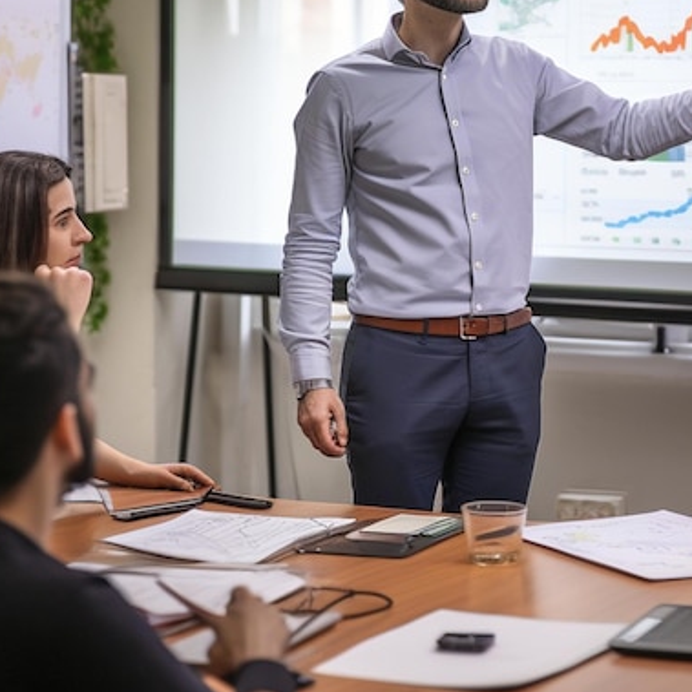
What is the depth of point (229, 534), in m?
2.438
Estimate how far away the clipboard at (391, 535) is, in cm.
241.4
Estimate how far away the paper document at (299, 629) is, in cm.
196.2
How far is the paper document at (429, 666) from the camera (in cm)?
190.3
